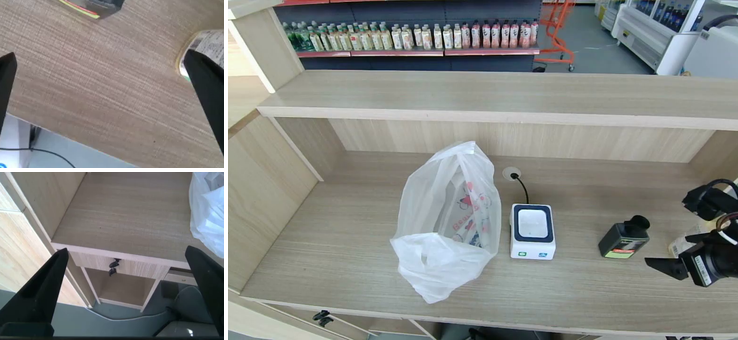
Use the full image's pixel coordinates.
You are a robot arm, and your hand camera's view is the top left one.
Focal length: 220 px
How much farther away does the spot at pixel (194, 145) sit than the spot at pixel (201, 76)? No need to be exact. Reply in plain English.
About 0.19 metres.
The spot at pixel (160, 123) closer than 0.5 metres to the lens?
yes
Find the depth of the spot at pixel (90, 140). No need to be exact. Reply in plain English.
Maybe 0.26 metres.
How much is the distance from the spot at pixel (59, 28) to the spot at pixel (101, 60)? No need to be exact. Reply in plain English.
Looks like 0.06 metres.
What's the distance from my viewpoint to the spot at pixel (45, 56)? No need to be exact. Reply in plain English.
Roughly 0.23 metres from the viewpoint.
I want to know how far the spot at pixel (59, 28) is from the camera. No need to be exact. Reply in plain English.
0.22 metres or so.
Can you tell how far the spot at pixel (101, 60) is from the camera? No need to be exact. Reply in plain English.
About 0.24 metres from the camera.
